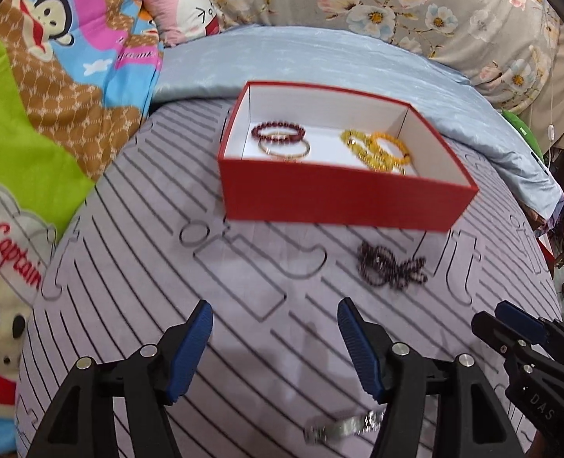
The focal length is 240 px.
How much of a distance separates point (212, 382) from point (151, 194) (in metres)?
0.183

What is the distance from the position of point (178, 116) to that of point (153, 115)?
0.058 metres

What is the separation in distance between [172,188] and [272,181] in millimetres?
117

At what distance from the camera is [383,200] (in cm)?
18.2

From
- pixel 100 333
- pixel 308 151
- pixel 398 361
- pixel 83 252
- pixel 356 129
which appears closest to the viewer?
pixel 398 361

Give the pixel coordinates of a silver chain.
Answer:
(346,425)

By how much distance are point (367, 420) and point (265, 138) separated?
296 mm

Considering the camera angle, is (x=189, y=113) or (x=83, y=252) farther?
(x=189, y=113)

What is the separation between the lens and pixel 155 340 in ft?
0.453

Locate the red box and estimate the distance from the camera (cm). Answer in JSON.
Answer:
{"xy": [346, 198], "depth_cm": 18.1}

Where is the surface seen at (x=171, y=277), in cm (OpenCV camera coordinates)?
(-8.4, 3.7, 16.8)

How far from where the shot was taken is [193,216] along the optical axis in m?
0.204

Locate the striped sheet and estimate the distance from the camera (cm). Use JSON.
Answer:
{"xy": [136, 297], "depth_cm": 15.4}

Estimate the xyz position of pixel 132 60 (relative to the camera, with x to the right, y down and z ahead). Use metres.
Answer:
(-0.310, -0.364, 0.344)

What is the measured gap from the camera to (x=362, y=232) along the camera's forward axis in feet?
0.684

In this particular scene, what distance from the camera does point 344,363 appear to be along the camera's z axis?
0.465 feet

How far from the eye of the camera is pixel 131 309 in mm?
148

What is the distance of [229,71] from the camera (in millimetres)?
364

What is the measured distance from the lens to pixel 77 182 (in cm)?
23.2

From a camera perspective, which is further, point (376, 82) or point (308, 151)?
point (376, 82)
